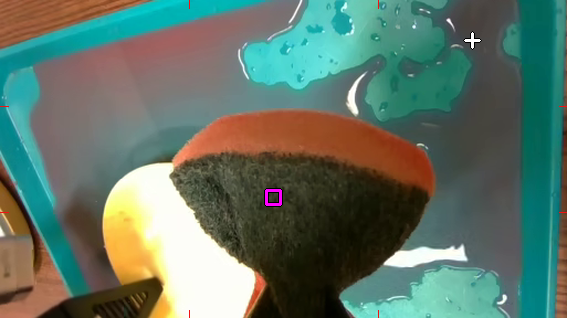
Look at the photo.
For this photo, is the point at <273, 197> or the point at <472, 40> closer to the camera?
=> the point at <273, 197>
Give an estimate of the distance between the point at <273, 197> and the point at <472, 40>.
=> 5.8 inches
